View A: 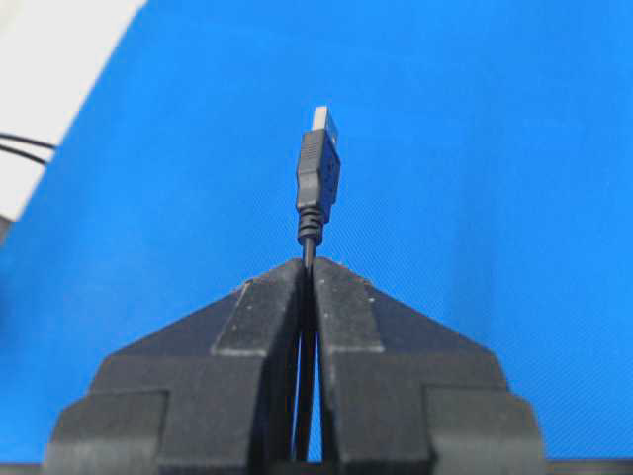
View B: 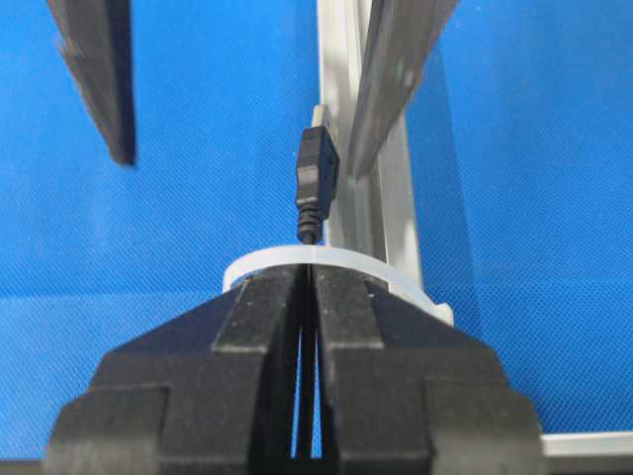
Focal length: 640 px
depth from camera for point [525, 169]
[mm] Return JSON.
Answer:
{"estimate_mm": 247}
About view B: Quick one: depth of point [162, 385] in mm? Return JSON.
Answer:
{"estimate_mm": 79}
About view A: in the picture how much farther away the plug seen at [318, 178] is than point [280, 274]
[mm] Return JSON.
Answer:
{"estimate_mm": 31}
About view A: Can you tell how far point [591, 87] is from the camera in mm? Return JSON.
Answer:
{"estimate_mm": 291}
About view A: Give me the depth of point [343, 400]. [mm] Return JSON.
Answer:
{"estimate_mm": 72}
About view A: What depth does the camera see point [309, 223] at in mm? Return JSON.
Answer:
{"estimate_mm": 161}
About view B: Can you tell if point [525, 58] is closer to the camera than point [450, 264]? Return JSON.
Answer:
{"estimate": false}
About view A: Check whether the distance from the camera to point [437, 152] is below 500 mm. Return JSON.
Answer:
{"estimate": true}
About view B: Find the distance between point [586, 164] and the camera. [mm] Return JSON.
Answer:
{"estimate_mm": 246}
